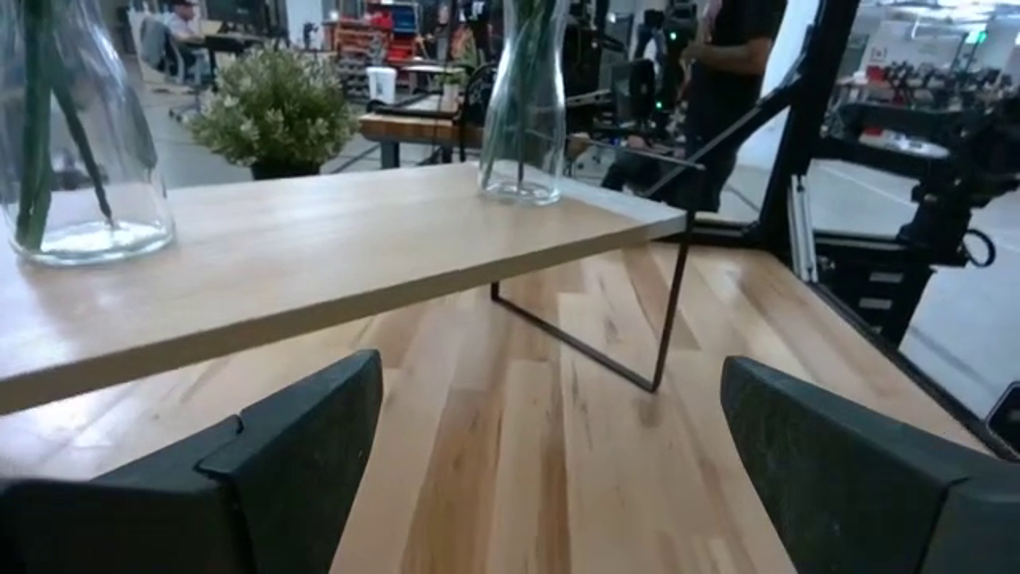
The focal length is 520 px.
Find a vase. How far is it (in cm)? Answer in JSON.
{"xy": [526, 117], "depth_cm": 33.8}
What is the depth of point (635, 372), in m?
0.439
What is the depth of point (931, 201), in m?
0.743
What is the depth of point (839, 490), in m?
0.074
